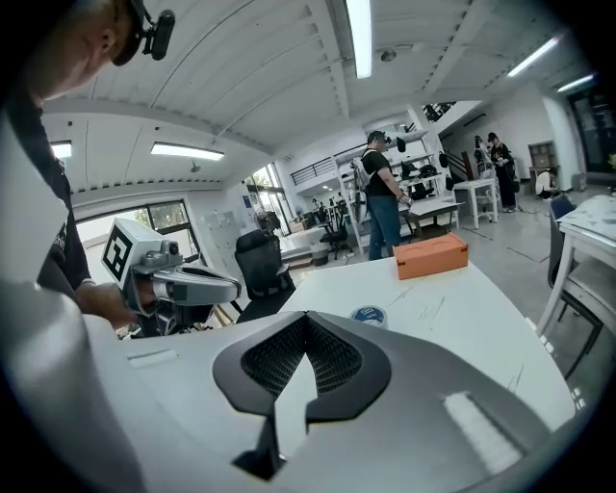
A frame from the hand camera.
Is the point at [365, 125] in front of the point at [257, 179], as seen from the camera?
Answer:
Nope.
Distance from camera to the point at [224, 286]: does it exceed 0.2 meters?
Answer:
Nope.
Need the camera-distance difference: the point at [252, 152] minus the point at [255, 114]. Answer in m. Round it.
Answer:
1.1
Please tell me the depth of the point at [181, 234] as seen from the camera. Answer in m. Round it.
Answer:
2.9
